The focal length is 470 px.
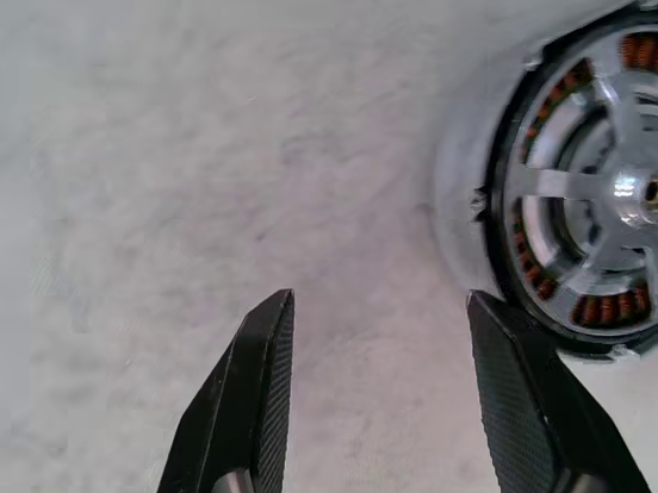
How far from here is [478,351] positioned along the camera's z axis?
97 mm

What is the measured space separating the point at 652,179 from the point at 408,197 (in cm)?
6.3

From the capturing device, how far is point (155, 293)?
0.127 meters

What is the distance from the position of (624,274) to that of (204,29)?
12.8 centimetres

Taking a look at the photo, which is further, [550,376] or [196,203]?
[196,203]

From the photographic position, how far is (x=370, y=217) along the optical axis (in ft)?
0.454

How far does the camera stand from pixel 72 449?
129 mm

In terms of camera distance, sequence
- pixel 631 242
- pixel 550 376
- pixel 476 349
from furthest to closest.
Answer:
1. pixel 631 242
2. pixel 476 349
3. pixel 550 376

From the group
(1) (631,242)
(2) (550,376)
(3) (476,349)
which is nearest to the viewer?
(2) (550,376)

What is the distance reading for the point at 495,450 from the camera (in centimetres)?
8.4

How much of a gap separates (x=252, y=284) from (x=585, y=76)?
0.338 ft

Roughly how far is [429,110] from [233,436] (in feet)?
0.353

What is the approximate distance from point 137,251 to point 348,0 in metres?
0.088

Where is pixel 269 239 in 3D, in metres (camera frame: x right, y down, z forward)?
(-0.017, -0.002, 0.132)

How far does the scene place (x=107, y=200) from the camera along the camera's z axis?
0.120m

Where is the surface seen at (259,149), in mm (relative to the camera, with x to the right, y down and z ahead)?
(-19, -26, 127)

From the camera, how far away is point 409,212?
14.1 cm

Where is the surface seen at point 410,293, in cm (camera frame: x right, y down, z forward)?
(2.5, 1.4, 14.6)

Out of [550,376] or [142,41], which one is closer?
[550,376]

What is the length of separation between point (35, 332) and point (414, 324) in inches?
4.17

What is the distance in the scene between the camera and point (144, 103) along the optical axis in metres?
0.117

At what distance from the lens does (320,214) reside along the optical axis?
135mm
